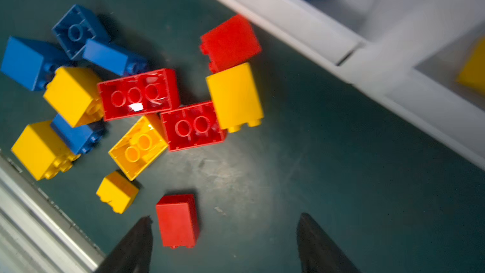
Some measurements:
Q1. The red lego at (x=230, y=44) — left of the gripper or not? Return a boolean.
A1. False

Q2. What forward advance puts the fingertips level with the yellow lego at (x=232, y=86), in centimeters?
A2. 8.6 cm forward.

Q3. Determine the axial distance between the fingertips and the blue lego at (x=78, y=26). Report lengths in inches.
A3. That'd be 5.3 in.

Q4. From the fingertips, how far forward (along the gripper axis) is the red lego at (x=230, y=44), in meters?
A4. 0.112 m along the approach axis.

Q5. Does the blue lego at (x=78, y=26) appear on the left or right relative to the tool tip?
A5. The answer is left.

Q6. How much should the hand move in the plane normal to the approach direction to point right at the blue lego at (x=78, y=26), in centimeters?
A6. You'd move 11.8 cm left and 6.2 cm up.

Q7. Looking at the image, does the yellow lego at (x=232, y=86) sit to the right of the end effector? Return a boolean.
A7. True

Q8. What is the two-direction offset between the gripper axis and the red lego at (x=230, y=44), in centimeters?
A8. Shift 1.1 cm right and 5.3 cm up.

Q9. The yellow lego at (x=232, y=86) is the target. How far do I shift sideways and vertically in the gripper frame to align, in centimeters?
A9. Shift 1.1 cm right and 2.9 cm up.

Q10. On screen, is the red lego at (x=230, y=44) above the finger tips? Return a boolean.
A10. True.

